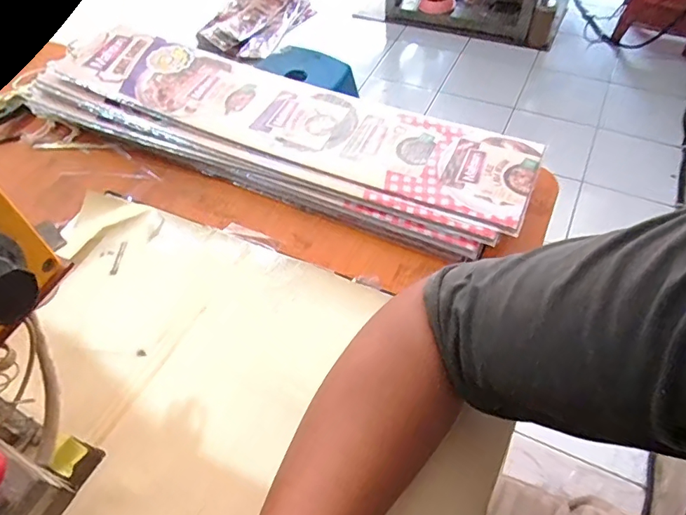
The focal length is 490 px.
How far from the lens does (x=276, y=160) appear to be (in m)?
0.507

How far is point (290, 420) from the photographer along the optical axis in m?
0.382

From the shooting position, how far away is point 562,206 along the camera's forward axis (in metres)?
1.665

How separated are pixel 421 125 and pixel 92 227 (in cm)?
36.3

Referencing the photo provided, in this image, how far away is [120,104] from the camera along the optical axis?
55.8 cm

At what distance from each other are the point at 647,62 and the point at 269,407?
223.9cm

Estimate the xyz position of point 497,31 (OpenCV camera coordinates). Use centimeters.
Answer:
(67.8, -98.9, 214.7)

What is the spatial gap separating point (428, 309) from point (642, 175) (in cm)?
160.1

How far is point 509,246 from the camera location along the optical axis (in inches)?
17.14

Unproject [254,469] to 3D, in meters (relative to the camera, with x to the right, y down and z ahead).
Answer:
(-0.065, 0.156, 0.360)

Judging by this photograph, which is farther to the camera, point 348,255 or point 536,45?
point 536,45

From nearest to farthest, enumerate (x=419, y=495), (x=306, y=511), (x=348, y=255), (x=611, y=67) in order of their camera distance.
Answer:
(x=306, y=511), (x=419, y=495), (x=348, y=255), (x=611, y=67)

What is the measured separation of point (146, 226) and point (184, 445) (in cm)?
22.5

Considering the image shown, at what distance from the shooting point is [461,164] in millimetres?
491

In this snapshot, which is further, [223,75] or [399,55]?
[399,55]

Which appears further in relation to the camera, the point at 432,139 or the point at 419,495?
the point at 432,139

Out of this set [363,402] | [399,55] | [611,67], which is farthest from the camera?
[399,55]

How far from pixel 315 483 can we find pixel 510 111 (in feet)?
6.075

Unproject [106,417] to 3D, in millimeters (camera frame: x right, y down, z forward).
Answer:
(-185, 125, 383)

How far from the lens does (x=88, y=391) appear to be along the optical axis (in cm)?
39.8

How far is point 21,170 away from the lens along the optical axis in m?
0.573

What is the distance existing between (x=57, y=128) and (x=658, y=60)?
2175 millimetres

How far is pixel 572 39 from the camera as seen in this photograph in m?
2.106
